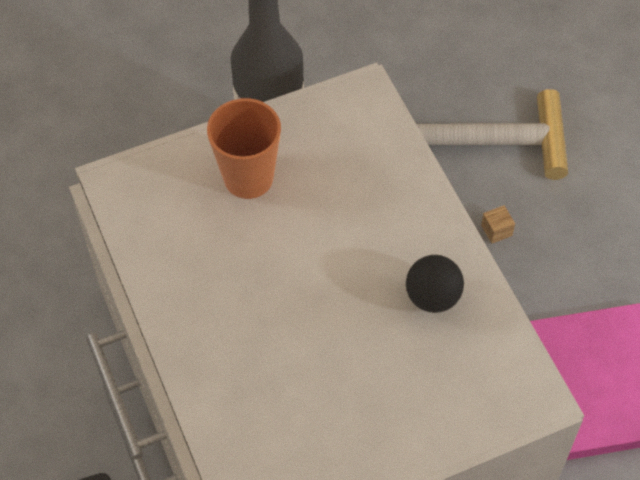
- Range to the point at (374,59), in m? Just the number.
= 1.63
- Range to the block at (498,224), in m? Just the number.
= 1.48
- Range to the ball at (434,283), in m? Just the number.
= 1.16
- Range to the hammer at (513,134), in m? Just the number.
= 1.54
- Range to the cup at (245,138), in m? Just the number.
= 1.26
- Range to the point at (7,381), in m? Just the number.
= 1.41
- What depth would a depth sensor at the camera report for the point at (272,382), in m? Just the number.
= 1.16
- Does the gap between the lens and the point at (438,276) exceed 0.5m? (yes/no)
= Yes.
